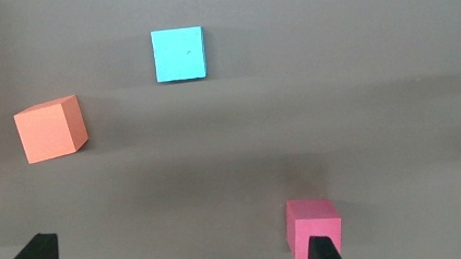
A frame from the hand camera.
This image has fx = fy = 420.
Looking at the orange block near (51, 129), you'd find the gripper off to the right in this shot.
If the robot picked up the orange block near (51, 129), it would carry it to the free block near (309, 216) by moving it to the right in the frame.
Looking at the image, the free block near (309, 216) is positioned relative to the orange block near (51, 129) in this vertical direction: down.
